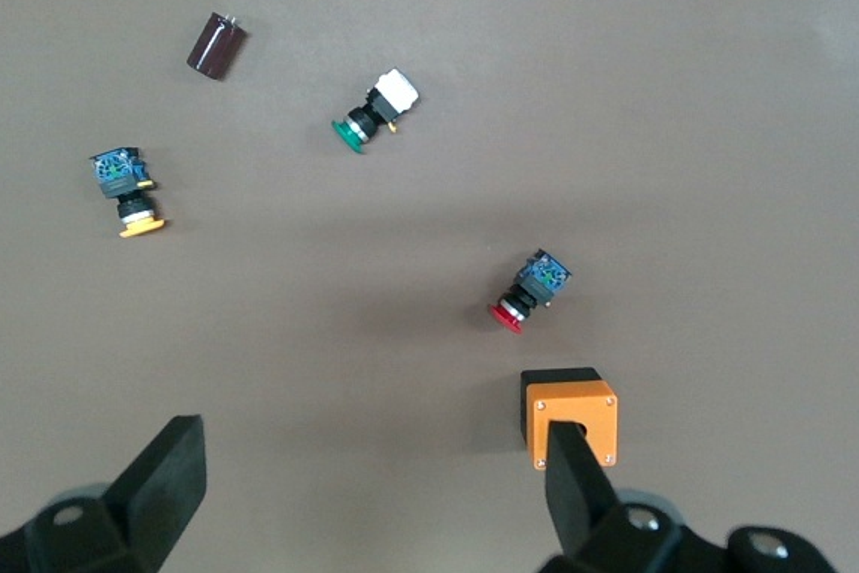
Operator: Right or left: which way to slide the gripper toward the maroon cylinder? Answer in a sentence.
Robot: To reach the maroon cylinder, the hand has to go left.
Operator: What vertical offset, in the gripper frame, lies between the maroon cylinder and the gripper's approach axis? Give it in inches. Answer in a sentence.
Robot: Measured in the wrist cam image, the maroon cylinder's vertical distance from the end effector's aim line is 6.9 in up.
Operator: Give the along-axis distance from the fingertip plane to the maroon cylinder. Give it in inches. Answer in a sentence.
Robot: Along the tool axis, the maroon cylinder sits beyond the tool tip by 14.3 in.
